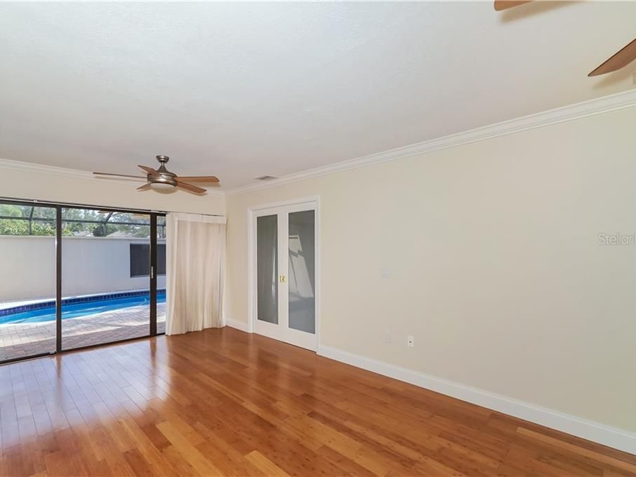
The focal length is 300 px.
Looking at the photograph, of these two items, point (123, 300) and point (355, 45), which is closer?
point (355, 45)

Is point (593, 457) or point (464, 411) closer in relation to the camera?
point (593, 457)

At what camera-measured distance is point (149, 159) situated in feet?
12.4

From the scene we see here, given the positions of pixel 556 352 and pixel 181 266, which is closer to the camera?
pixel 556 352

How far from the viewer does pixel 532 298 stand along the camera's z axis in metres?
2.79

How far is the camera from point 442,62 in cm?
192

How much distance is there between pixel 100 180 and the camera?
4536mm

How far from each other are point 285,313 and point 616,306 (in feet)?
12.7

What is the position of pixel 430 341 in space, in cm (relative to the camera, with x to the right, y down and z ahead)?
(122, 112, 337)

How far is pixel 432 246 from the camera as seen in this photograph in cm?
337

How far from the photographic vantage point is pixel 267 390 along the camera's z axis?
3.22m

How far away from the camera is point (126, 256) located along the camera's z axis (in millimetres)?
5918

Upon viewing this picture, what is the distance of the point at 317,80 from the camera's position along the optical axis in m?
2.08

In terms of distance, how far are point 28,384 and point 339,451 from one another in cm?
353

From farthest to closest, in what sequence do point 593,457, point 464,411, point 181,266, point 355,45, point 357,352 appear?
point 181,266, point 357,352, point 464,411, point 593,457, point 355,45

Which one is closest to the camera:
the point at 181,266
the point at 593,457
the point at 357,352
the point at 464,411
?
the point at 593,457

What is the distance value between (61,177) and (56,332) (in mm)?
2264

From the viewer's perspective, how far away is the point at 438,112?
264 cm

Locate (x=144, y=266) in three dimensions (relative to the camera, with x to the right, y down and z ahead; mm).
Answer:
(-3158, 506, 5331)

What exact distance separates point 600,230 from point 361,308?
243 cm

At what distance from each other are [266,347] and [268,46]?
4122 millimetres

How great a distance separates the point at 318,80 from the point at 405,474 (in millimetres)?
2747

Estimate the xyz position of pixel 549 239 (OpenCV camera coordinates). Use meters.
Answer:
(2.00, 0.01, 2.72)
